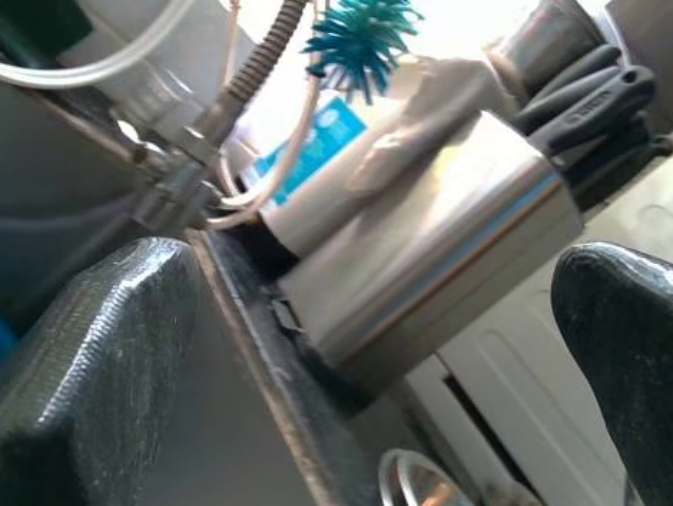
Depth comparison between the spot at pixel column 19, row 69 and the spot at pixel column 335, row 343: which is farther?
(1) the spot at pixel column 19, row 69
(2) the spot at pixel column 335, row 343
Answer: 2
Could you tell me how far apart the spot at pixel column 501, row 371 and the spot at pixel column 625, row 96 really are?
(1) 1.49 m
(2) 0.39 m
(3) 2.91 m
(4) 0.76 m
Answer: 2
what's the real distance the spot at pixel column 496, row 237 to the spot at pixel column 541, row 185
(1) 0.10 m
(2) 0.05 m
Answer: 2
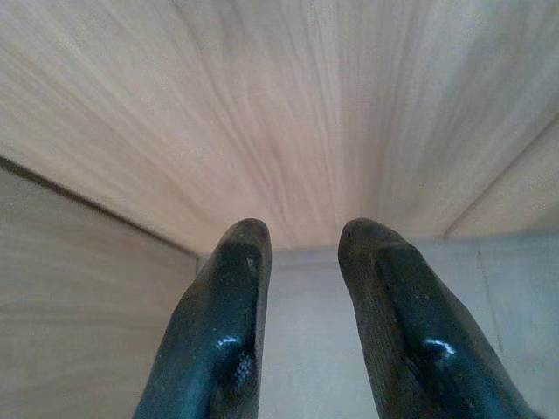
Depth comparison between the spot at pixel column 113, row 182 and the spot at pixel column 416, row 277: which is farther?
(1) the spot at pixel column 113, row 182
(2) the spot at pixel column 416, row 277
Answer: 1
Could you tell me how far apart the spot at pixel column 258, row 125 and the spot at pixel column 204, row 108 really are?
(1) 0.05 m
(2) 0.08 m
Answer: 1
what's the real distance the spot at pixel column 488, row 100 to the spot at pixel column 113, row 182
(1) 0.17 m
(2) 0.36 m
(3) 0.04 m
(4) 0.08 m
Answer: 2
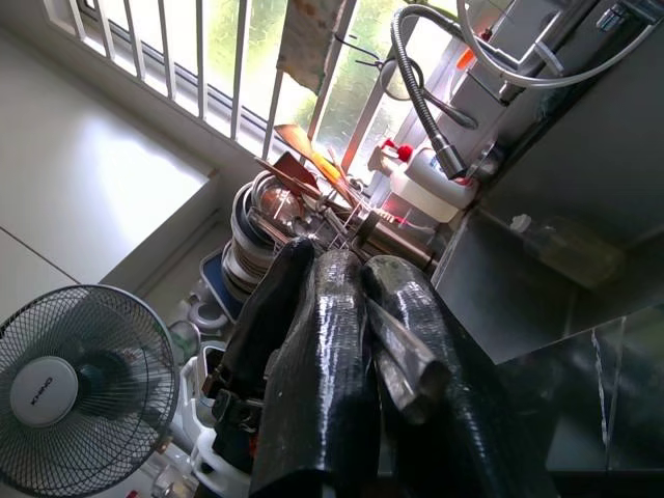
Depth comparison between the spot at pixel column 97, row 160 and the spot at pixel column 28, row 361: which is farther?
(1) the spot at pixel column 97, row 160
(2) the spot at pixel column 28, row 361
Answer: 1
Could you tell me how far apart the spot at pixel column 236, row 362 and the spot at pixel column 28, row 361 really are?
(1) 1.11 m
(2) 0.70 m
Answer: 2
what's the real distance the spot at pixel column 94, row 449 to the spot at pixel column 144, row 127
(1) 2.90 m
(2) 1.59 m
(3) 0.87 m
Answer: 3
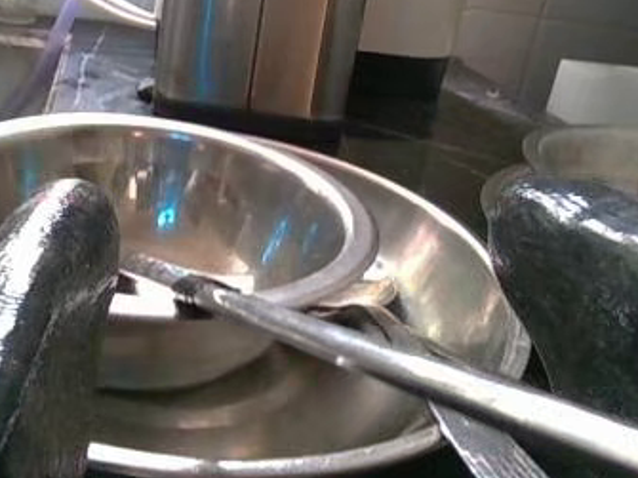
Depth comparison between the spot at pixel column 619, row 412 and the spot at pixel column 631, row 77: which is farther?
(1) the spot at pixel column 619, row 412
(2) the spot at pixel column 631, row 77
Answer: 2
Could you tell me how far apart the spot at pixel column 233, row 315 and the spot at pixel column 631, row 77 really are?
(1) 0.50 m
(2) 0.27 m
Answer: 1
what's the real distance the spot at pixel column 545, row 151 to the spot at pixel column 105, row 459
(1) 0.45 m
(2) 0.95 m
(3) 0.10 m
(4) 0.21 m
Answer: 4
